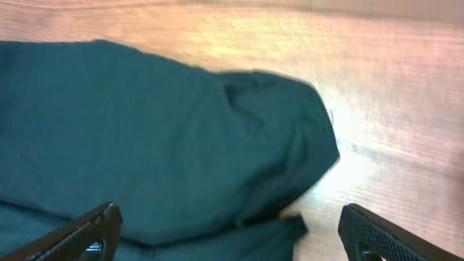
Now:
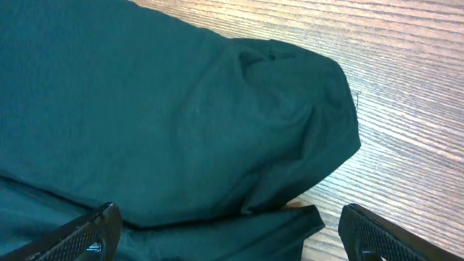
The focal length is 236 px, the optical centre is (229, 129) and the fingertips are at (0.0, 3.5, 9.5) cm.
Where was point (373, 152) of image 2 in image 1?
[351, 160]
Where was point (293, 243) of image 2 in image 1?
[284, 250]
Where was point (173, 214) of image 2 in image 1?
[177, 230]
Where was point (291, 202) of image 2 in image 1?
[280, 212]
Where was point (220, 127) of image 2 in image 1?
[213, 149]
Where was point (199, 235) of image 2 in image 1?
[201, 248]
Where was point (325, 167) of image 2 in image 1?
[308, 178]
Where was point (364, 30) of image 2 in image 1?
[334, 54]
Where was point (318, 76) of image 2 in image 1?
[296, 100]
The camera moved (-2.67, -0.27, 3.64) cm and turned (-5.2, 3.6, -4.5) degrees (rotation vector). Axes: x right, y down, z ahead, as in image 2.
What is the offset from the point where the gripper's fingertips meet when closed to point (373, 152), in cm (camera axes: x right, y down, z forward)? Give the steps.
Match in image 1: (351, 160)
Lens distortion: small
Without the rotation = (351, 160) rotated by (5.2, -3.6, 4.5) degrees = (330, 146)
Disparity in x = 330 - 373 = -43 px
Pixels from centre = 330 - 229 = 101 px
Depth = (focal length × move right - pixels from centre × move ahead) / disparity = (236 × (-2.67) - 101 × 3.64) / (-43) = (-630.12 - 367.64) / (-43) = -997.76 / (-43) = 23.2 cm
Right of the camera = (x - centre x) × depth / focal length = (373 - 229) × 23.2 / 236 = 14.2 cm
Down from the camera = (y - centre y) × depth / focal length = (152 - 129) × 23.2 / 236 = 2.3 cm
Offset = (right, down, depth) - fingertips = (14.2, 2.3, 23.2) - (0.0, 3.5, 9.5) = (14.2, -1.2, 13.7) cm
Would the fingertips close on that exact spot? no
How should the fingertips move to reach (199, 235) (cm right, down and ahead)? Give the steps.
Match in image 1: (201, 248)
Lens distortion: small
Without the rotation = (201, 248) rotated by (5.2, -3.6, 4.5) degrees = (179, 220)
Disparity in x = 179 - 199 = -20 px
Pixels from centre = 179 - 229 = -50 px
Depth = (focal length × move right - pixels from centre × move ahead) / disparity = (236 × (-2.67) - (-50) × 3.64) / (-20) = (-630.12 - (-182)) / (-20) = -448.12 / (-20) = 22.4 cm
Right of the camera ≈ -3.0 cm
Down from the camera ≈ 10.2 cm
Offset = (right, down, depth) - fingertips = (-3.0, 10.2, 22.4) - (0.0, 3.5, 9.5) = (-3.0, 6.7, 12.9) cm
Would the fingertips close on that exact spot? no
